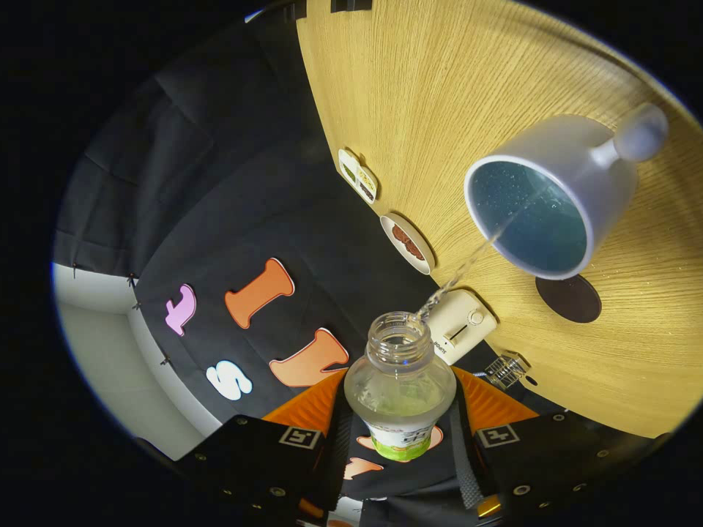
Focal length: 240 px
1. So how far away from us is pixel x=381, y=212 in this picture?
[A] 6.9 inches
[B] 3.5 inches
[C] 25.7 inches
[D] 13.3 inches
[C] 25.7 inches
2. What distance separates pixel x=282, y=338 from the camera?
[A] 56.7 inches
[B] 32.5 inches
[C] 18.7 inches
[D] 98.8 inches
[B] 32.5 inches
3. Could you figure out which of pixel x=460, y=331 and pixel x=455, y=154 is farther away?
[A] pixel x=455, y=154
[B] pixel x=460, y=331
[B] pixel x=460, y=331
